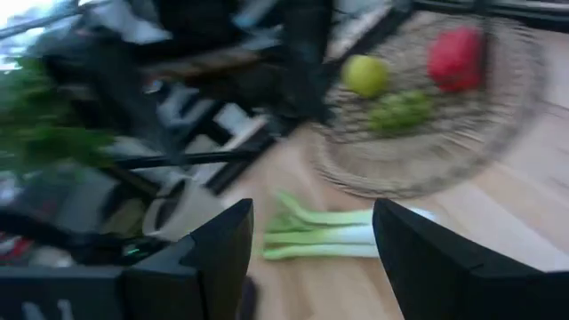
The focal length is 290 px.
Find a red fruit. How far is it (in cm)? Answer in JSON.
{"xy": [455, 57], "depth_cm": 38.9}
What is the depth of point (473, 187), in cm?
35.0
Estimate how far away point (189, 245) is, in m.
0.069
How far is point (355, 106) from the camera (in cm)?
58.0
